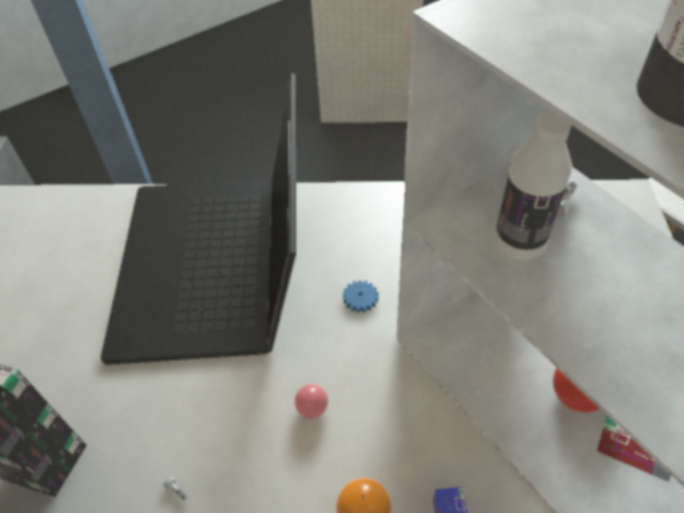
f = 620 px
The laptop at [207, 265] and the bottle at [535, 189] are 54.1 cm apart.
The depth of the bottle at [535, 189] is 55.4 cm.
Depth-wise, of the spot at [450, 482] and the laptop at [207, 265], the nearer is the spot at [450, 482].
In camera coordinates, the spot at [580, 414] has a depth of 76.4 cm.
The spot at [560, 70] and the spot at [54, 261] sit about 81.1 cm from each other.
Looking through the camera, the spot at [560, 70] is about 43.4 cm away.
By my estimate, the spot at [581, 433] is 74.8 cm from the camera.
By my estimate, the spot at [142, 166] is 216.6 cm from the camera.
